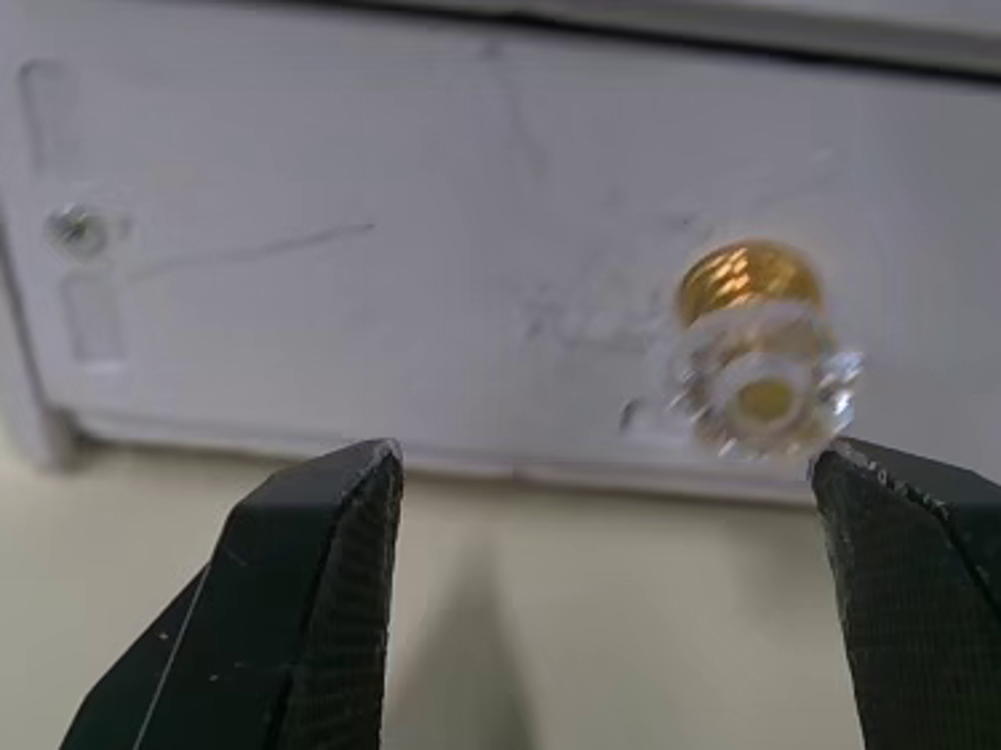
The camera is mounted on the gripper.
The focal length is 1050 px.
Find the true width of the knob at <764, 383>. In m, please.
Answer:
About 0.016 metres
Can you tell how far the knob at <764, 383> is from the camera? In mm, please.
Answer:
About 101 millimetres
